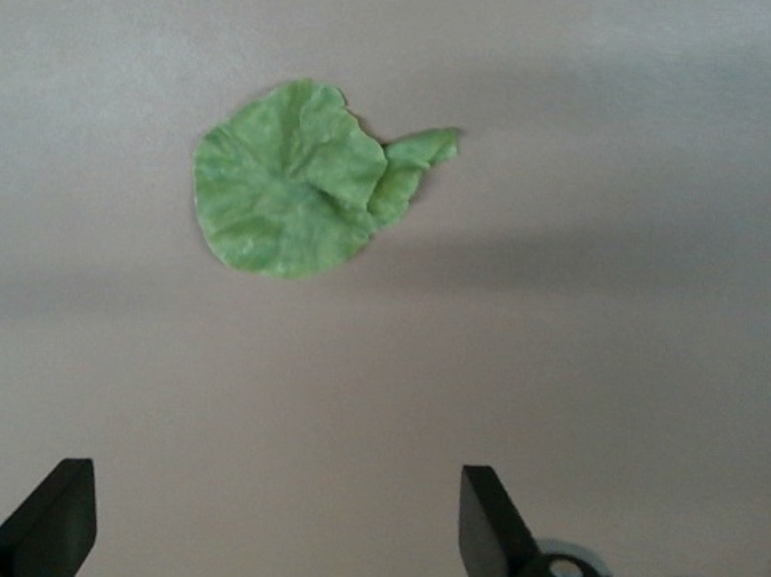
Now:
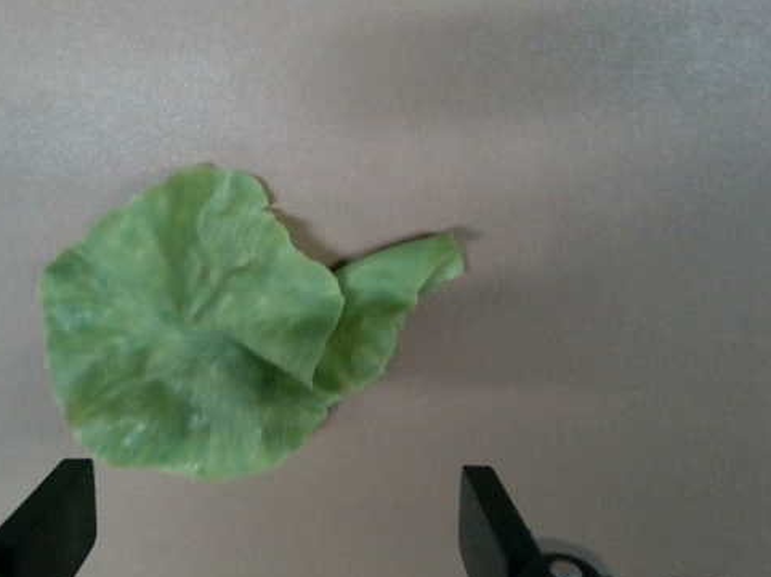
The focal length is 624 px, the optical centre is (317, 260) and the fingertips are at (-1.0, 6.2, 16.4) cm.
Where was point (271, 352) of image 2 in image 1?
[342, 191]
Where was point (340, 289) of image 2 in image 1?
[385, 156]
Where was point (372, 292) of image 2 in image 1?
[403, 160]
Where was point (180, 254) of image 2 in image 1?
[289, 132]
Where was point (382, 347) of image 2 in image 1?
[407, 187]
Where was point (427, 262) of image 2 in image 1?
[435, 143]
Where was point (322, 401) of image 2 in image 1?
[367, 230]
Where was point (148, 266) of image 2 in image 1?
[271, 137]
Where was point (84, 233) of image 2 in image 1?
[228, 117]
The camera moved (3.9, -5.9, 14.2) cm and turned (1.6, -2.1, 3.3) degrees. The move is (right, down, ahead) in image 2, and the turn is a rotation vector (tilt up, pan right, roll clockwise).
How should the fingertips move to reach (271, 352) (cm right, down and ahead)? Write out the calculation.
Match in image 1: (342, 191)
Lens distortion: small
With the camera's turn undone = (342, 191) rotated by (-1.6, 2.1, -3.3) degrees = (361, 206)
Parallax in y = 206 - 352 = -146 px
Pixels from centre = 206 - 260 = -54 px
Depth = (focal length × move down - pixels from centre × move ahead) / parallax = (624 × (-5.9) - (-54) × 14.2) / (-146) = (-3681.6 - (-766.8)) / (-146) = -2914.8 / (-146) = 20.0 cm
Right of the camera = (x - centre x) × depth / focal length = (271 - 317) × 20.0 / 624 = -1.5 cm
Down from the camera = (y - centre y) × depth / focal length = (352 - 260) × 20.0 / 624 = 2.9 cm
From the fingertips = (right, down, depth) - fingertips = (-1.5, 2.9, 20.0) - (-1.0, 6.2, 16.4) = (-0.5, -3.3, 3.6) cm
Between the fingers? no
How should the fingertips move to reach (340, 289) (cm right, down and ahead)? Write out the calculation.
Match in image 1: (385, 156)
Lens distortion: small
With the camera's turn undone = (385, 156) rotated by (-1.6, 2.1, -3.3) degrees = (402, 169)
Parallax in y = 169 - 289 = -120 px
Pixels from centre = 169 - 260 = -91 px
Depth = (focal length × move down - pixels from centre × move ahead) / parallax = (624 × (-5.9) - (-91) × 14.2) / (-120) = (-3681.6 - (-1292.2)) / (-120) = -2389.4 / (-120) = 19.9 cm
Right of the camera = (x - centre x) × depth / focal length = (340 - 317) × 19.9 / 624 = 0.7 cm
Down from the camera = (y - centre y) × depth / focal length = (289 - 260) × 19.9 / 624 = 0.9 cm
From the fingertips = (right, down, depth) - fingertips = (0.7, 0.9, 19.9) - (-1.0, 6.2, 16.4) = (1.7, -5.3, 3.5) cm
Between the fingers? no
